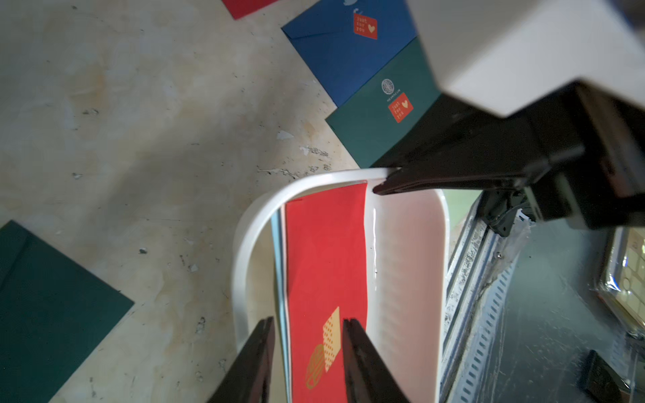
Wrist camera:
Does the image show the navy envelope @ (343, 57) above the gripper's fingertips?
Yes

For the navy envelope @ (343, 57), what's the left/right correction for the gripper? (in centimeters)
Right by 4.1 centimetres

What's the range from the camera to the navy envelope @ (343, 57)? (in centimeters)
29.8 centimetres

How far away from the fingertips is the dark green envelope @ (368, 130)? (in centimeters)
26.0 centimetres

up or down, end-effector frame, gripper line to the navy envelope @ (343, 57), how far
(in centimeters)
Up by 11.3 centimetres

